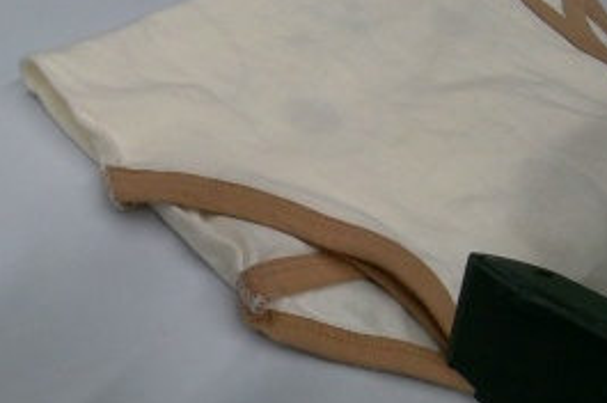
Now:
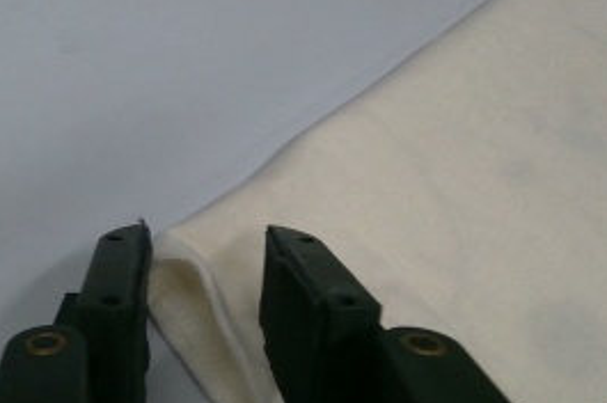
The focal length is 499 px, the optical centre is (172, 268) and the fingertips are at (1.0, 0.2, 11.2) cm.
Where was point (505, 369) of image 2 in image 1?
[264, 128]
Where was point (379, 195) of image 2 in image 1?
[192, 44]
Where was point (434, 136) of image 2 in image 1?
[238, 18]
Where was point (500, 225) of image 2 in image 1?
[276, 61]
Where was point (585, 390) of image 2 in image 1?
[316, 138]
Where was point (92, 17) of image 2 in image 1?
out of view
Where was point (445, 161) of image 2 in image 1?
[243, 30]
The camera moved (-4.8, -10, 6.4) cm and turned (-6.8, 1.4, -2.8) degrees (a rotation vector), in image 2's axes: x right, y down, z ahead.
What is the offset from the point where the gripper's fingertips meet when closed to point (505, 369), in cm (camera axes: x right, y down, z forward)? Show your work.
Match in image 1: (264, 128)
Lens distortion: small
Corrected for the turn = (264, 128) rotated by (6.8, -1.4, 2.8) degrees = (263, 67)
Shift in y = 67 - 369 = -302 px
Pixels from centre = 67 - 268 = -201 px
Depth = (focal length * move down - pixels from centre * move ahead) / shift = (499 * (-10) - (-201) * 6.4) / (-302) = (-4990 - (-1286.4)) / (-302) = -3703.6 / (-302) = 12.3 cm
Right of the camera = (x - centre x) * depth / focal length = (505 - 172) * 12.3 / 499 = 8.2 cm
Down from the camera = (y - centre y) * depth / focal length = (369 - 268) * 12.3 / 499 = 2.5 cm
From the fingertips = (right, down, depth) - fingertips = (8.2, 2.5, 12.3) - (1.0, 0.2, 11.2) = (7.2, 2.3, 1.1) cm
If I closed now, would that point be between the fingertips? no
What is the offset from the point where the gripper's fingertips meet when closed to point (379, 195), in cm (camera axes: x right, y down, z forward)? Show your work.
Match in image 1: (192, 44)
Lens distortion: small
Corrected for the turn = (192, 44) rotated by (6.8, -1.4, 2.8) degrees = (194, -30)
Shift in y = -30 - 195 = -225 px
Pixels from centre = -30 - 268 = -298 px
Depth = (focal length * move down - pixels from centre * move ahead) / shift = (499 * (-10) - (-298) * 6.4) / (-225) = (-4990 - (-1907.2)) / (-225) = -3082.8 / (-225) = 13.7 cm
Right of the camera = (x - centre x) * depth / focal length = (379 - 172) * 13.7 / 499 = 5.7 cm
Down from the camera = (y - centre y) * depth / focal length = (195 - 268) * 13.7 / 499 = -2.0 cm
From the fingertips = (right, down, depth) - fingertips = (5.7, -2.0, 13.7) - (1.0, 0.2, 11.2) = (4.7, -2.2, 2.5) cm
If I closed now, would that point be between the fingertips? no
